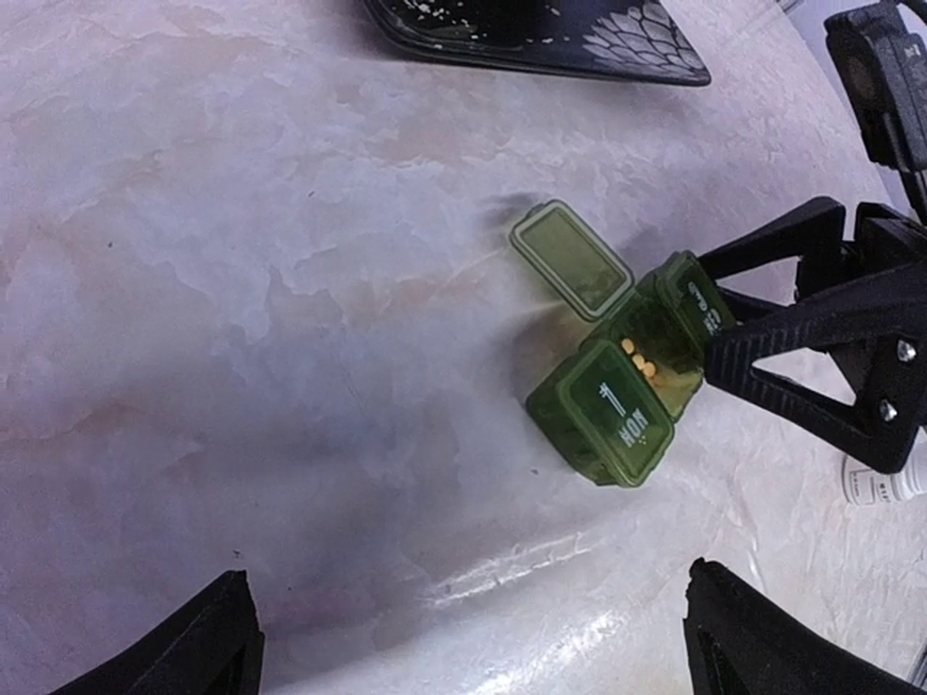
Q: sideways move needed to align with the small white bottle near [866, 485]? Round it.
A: 0.22 metres to the right
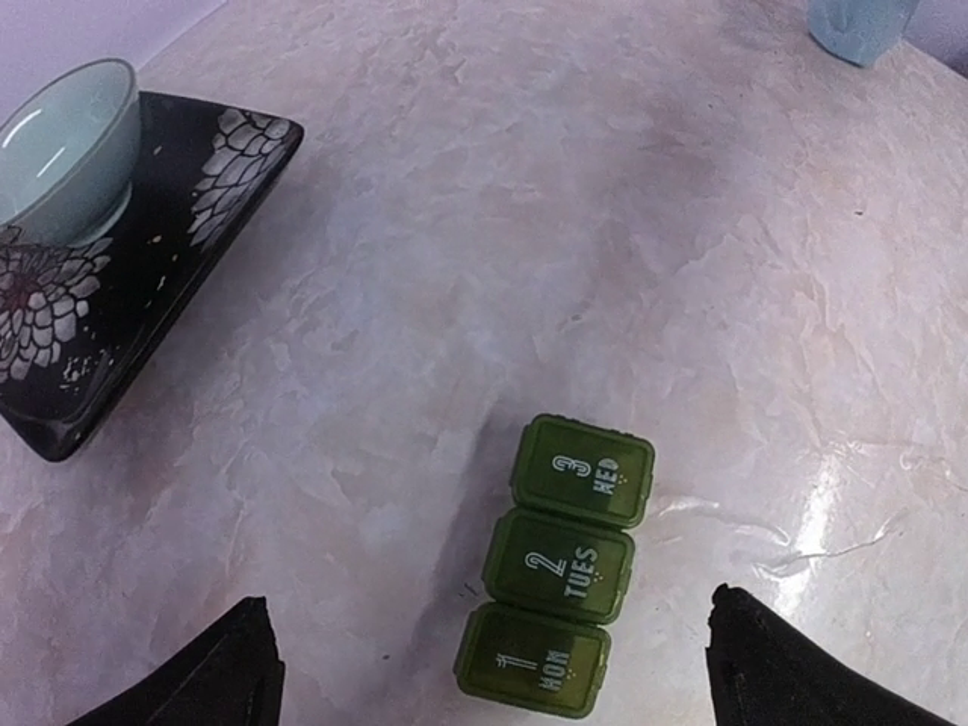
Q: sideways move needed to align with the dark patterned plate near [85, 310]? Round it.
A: 0.20 metres to the left
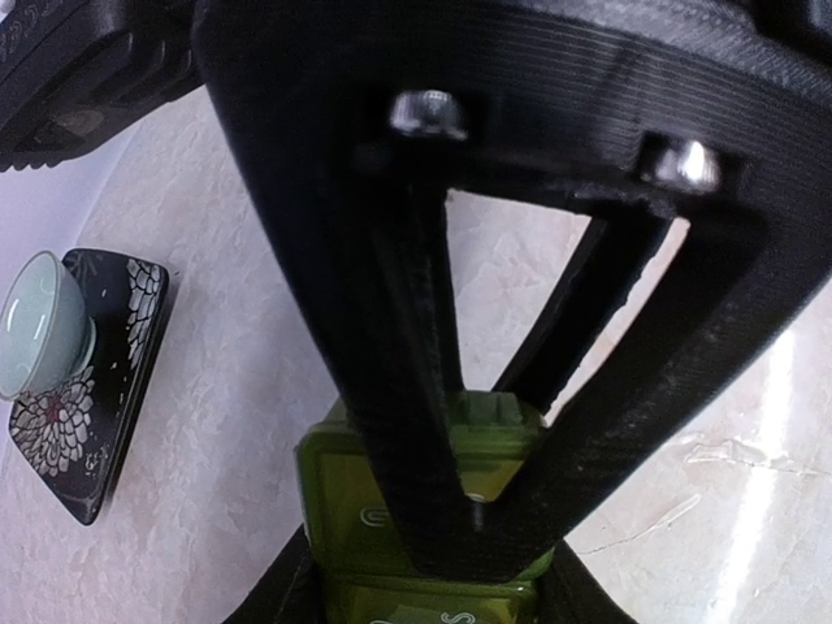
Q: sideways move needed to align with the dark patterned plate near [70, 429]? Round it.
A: 0.28 metres to the left
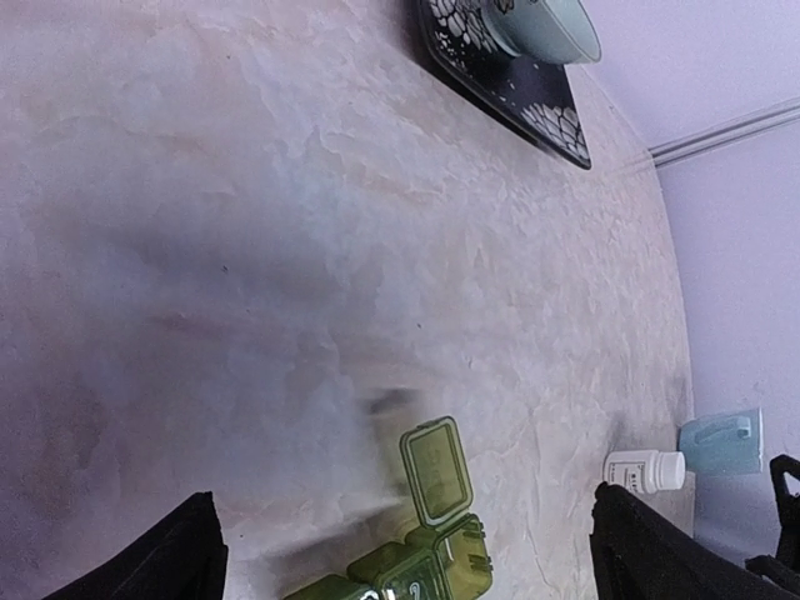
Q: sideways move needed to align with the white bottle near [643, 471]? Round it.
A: 0.18 metres to the right
